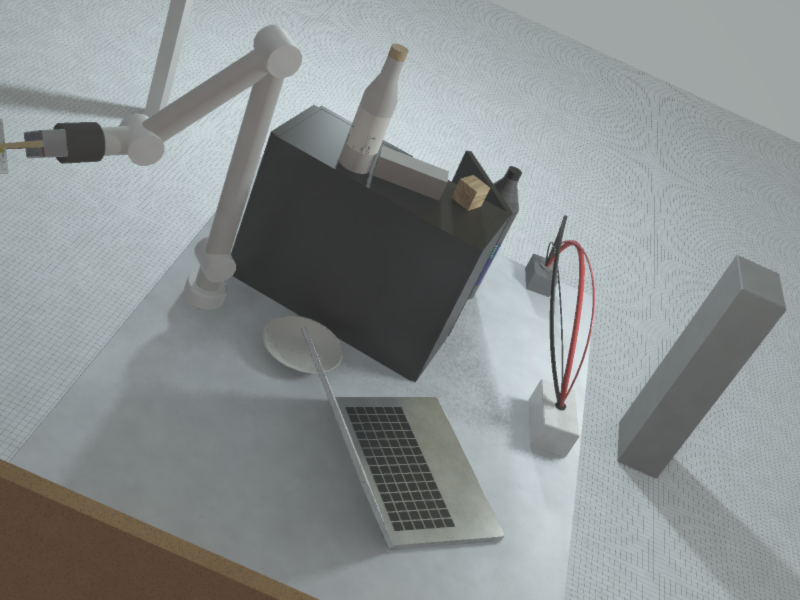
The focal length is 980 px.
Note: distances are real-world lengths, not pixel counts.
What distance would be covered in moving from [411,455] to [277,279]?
43.7 centimetres

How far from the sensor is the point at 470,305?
2120 millimetres

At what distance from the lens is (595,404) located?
323.0 cm

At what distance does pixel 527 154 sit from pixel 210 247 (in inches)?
118.99

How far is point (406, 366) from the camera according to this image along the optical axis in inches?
72.39

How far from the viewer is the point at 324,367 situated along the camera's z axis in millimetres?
1772

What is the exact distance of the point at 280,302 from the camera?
1885 millimetres

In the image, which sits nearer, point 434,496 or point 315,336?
point 434,496

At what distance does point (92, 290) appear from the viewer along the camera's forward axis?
2782 millimetres

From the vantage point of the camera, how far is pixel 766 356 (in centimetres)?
389.1

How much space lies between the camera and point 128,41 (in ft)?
13.119

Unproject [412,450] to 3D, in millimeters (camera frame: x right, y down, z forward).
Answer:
(22, 259, 1689)

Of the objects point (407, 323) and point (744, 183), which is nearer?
point (407, 323)

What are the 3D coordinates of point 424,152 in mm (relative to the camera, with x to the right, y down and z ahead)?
(105, -630, 4187)

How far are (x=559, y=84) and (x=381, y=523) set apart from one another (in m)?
4.332

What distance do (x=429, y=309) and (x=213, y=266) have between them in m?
0.391

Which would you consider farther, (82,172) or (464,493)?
(82,172)
